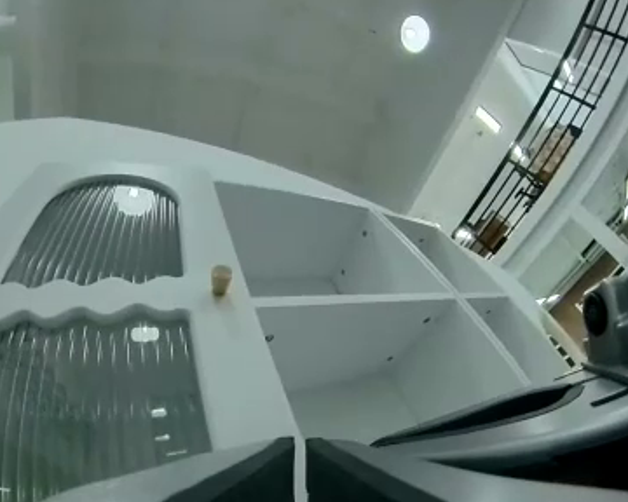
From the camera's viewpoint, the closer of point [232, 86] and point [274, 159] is point [232, 86].
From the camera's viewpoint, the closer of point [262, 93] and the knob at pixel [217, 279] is the knob at pixel [217, 279].
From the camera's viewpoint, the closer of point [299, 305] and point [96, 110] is point [299, 305].
